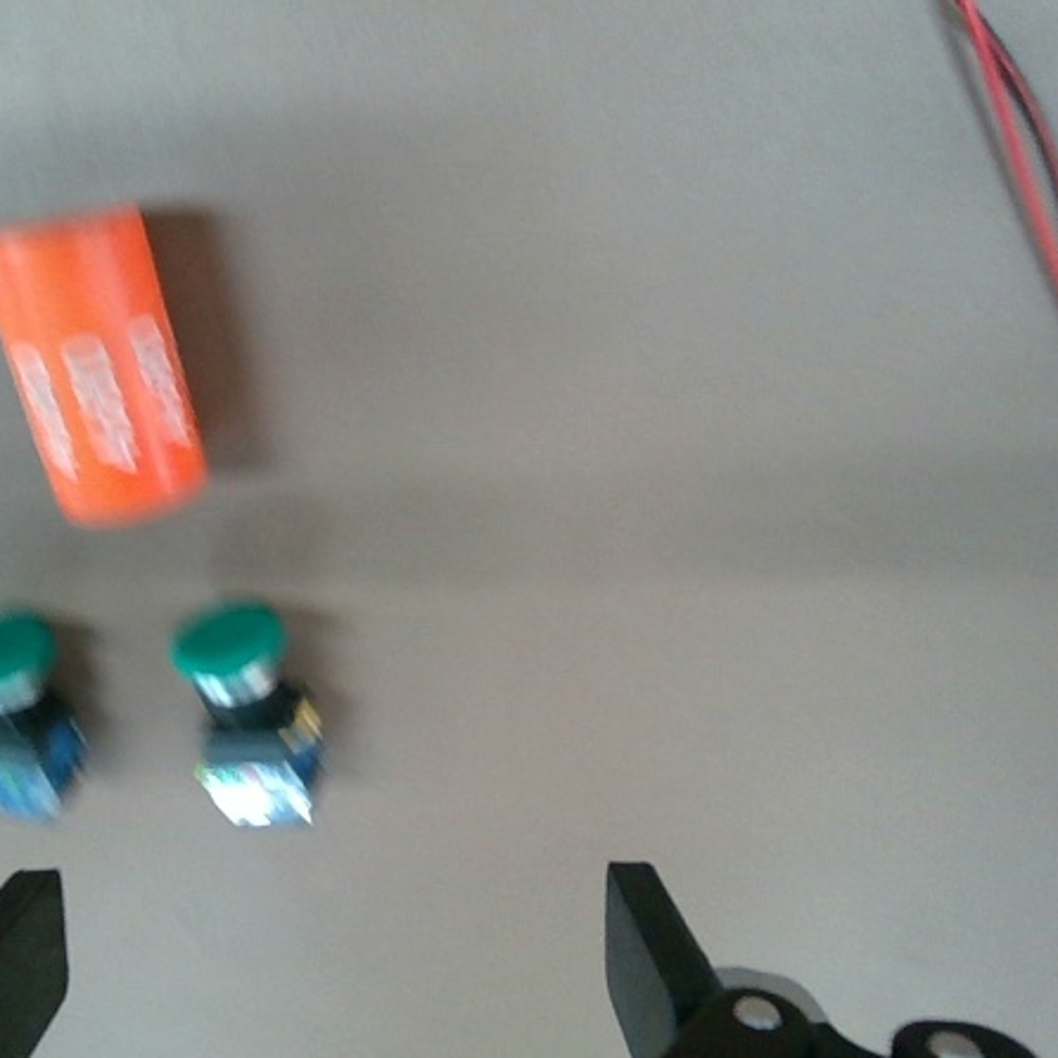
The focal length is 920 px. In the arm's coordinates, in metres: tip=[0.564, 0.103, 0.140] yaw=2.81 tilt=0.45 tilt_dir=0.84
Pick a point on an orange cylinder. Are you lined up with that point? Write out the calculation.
Orange cylinder: pixel (72, 281)
Where the gripper would land: (451, 510)
Offset right in the image ≈ -0.096 m
Offset up in the image ≈ 0.079 m
Image right, in the arm's axes = (cos(yaw), sin(yaw)) = (cos(2.81), sin(2.81)) = (-0.946, 0.326)
Image up, in the arm's axes = (-sin(yaw), cos(yaw)) = (-0.326, -0.946)
Move = offset right * image right + offset up * image up = -0.096 * (-0.946, 0.326) + 0.079 * (-0.326, -0.946) = (0.065, -0.106) m
Target = tip + move = (0.564, 0.103) + (0.065, -0.106) = (0.629, -0.003) m
Distance to move = sqrt(0.065^2 + (-0.106)^2) = 0.124 m
Lined up (within 0.02 m)? 0.124 >= 0.02, so no
